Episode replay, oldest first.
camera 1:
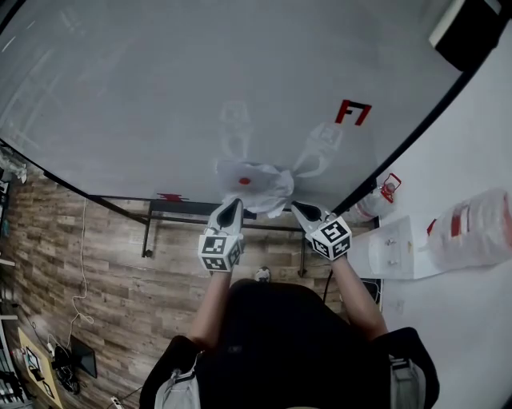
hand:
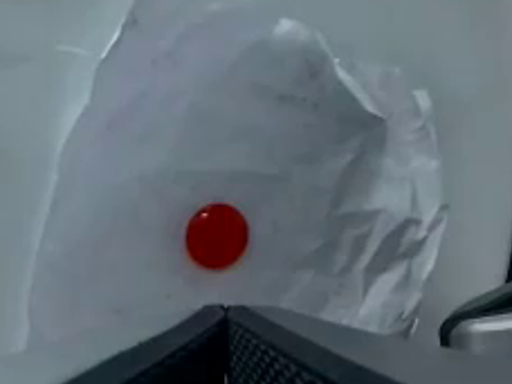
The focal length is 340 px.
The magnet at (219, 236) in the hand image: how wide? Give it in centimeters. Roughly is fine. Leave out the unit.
3

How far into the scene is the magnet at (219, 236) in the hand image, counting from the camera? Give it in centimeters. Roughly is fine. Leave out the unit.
15

